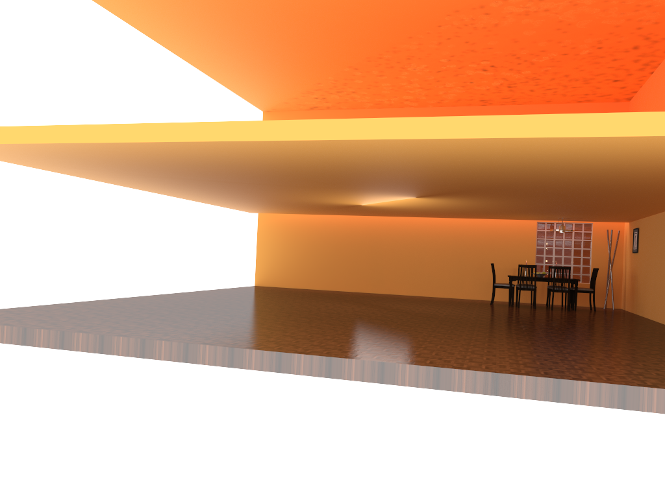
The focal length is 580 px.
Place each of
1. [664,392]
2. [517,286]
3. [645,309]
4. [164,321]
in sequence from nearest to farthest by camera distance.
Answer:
[664,392] → [164,321] → [645,309] → [517,286]

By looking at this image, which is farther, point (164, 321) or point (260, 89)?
point (260, 89)

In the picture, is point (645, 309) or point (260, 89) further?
point (260, 89)

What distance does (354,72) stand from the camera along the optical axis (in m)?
10.6

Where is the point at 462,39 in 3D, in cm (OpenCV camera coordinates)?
(199, -320, 880)

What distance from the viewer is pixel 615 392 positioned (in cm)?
396

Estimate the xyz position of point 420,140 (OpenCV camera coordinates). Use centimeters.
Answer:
(68, -84, 442)

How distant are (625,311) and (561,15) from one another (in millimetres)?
5880

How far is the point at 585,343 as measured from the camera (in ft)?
19.8

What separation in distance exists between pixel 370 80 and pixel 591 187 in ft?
18.3

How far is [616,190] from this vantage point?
6.71m

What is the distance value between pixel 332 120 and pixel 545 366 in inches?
101

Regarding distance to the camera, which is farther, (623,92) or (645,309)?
(623,92)

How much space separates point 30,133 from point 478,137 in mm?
4060

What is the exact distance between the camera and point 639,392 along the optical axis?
392 centimetres

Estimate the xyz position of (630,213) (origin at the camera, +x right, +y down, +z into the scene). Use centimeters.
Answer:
(482, -58, 931)

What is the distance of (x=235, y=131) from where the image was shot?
4795mm

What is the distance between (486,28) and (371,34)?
1.68 meters

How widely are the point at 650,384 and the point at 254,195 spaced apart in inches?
258

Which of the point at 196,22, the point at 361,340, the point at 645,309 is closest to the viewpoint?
the point at 361,340

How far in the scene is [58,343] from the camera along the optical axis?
17.2 feet

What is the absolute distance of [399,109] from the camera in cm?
1293

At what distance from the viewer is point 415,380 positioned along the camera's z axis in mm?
4335
